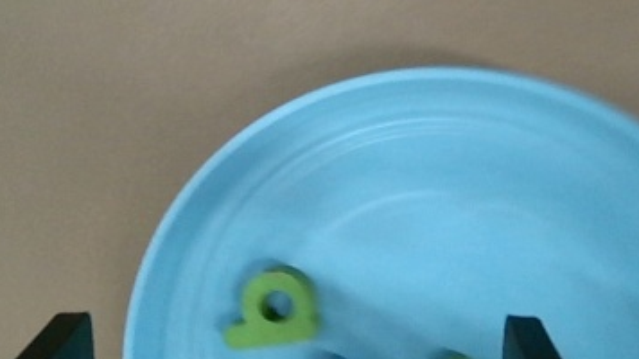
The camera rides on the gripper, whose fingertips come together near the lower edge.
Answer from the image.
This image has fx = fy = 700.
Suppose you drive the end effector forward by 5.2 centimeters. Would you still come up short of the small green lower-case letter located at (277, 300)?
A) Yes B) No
A

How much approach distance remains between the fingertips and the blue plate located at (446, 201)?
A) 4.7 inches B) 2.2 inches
B

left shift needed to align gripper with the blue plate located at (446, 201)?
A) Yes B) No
B

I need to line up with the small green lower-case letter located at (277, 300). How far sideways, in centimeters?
Left: 1.1 centimeters

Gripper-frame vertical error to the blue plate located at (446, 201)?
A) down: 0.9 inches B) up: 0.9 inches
B

